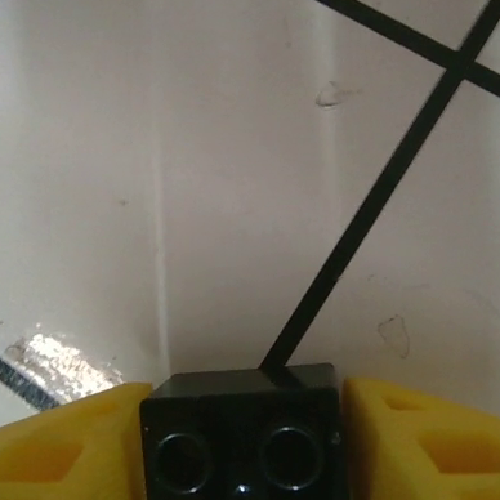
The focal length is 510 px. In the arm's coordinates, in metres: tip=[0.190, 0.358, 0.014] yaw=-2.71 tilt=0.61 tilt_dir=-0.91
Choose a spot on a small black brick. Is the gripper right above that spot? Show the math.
Small black brick: pixel (242, 454)
Going straight down, the gripper lands at: (246, 408)
Gap right in the image: about 0.002 m
Gap up in the image: about -0.003 m
Image right, in the arm's axes = (cos(yaw), sin(yaw)) = (cos(-2.71), sin(-2.71)) = (-0.908, -0.418)
Image up, in the arm's axes = (-sin(yaw), cos(yaw)) = (0.418, -0.908)
Move = gap right * image right + gap up * image up = 0.002 * (-0.908, -0.418) + (-0.003) * (0.418, -0.908) = (-0.003, 0.002) m
New position = tip + move = (0.190, 0.358) + (-0.003, 0.002) = (0.187, 0.360) m
Length of the move = sqrt((-0.003)^2 + 0.002^2) = 0.004 m
Lined up (within 0.02 m)? 0.004 < 0.02, so yes
